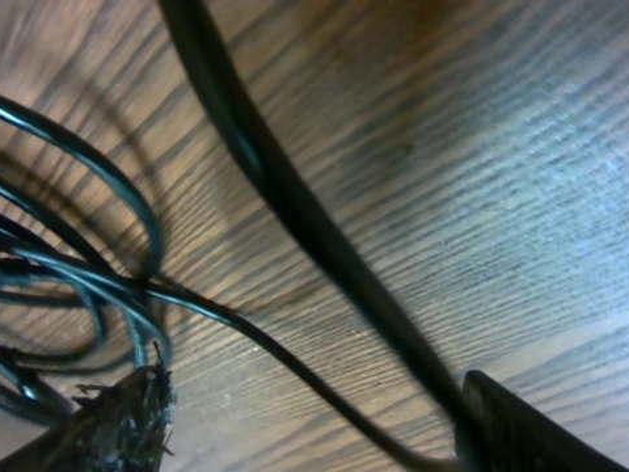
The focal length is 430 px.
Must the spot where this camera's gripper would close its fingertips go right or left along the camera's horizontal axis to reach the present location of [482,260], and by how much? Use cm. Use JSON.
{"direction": "right", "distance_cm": 4.7}

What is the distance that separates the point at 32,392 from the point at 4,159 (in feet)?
0.50

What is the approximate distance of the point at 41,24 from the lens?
0.10 metres

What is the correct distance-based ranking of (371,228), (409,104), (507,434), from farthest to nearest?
(371,228) → (409,104) → (507,434)

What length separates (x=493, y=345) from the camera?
5.50 inches

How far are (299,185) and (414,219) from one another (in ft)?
0.11

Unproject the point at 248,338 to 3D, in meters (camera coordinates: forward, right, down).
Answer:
(0.163, -0.025, 0.039)

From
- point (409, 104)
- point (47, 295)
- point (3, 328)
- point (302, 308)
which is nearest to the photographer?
point (409, 104)

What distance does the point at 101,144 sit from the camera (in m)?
0.12

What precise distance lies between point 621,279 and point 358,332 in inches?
3.14

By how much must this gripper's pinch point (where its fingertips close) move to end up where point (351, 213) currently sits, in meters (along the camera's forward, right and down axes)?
(0.024, 0.010, -0.041)

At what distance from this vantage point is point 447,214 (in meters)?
0.11

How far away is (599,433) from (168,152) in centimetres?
18.1

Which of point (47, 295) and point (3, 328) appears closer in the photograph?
point (47, 295)

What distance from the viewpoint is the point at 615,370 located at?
0.14 metres

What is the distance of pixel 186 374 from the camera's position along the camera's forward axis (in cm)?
18.7

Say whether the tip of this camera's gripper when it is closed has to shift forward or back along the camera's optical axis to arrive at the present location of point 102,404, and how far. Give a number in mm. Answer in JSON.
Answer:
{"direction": "back", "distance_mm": 23}

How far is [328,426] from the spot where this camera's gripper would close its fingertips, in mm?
109

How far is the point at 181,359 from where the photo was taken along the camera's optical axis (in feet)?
0.59

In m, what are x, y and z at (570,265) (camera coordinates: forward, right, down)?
(0.115, 0.070, 0.008)

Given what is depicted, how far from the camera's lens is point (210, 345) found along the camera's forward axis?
0.559 ft

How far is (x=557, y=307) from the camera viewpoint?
12.5 centimetres

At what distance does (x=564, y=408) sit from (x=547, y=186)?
0.10 metres

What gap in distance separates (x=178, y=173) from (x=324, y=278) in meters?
0.05

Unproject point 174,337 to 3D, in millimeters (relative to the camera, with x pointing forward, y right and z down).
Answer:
(172, -56, 41)

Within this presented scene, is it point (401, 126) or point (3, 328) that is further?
point (3, 328)

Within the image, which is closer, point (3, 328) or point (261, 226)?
point (261, 226)
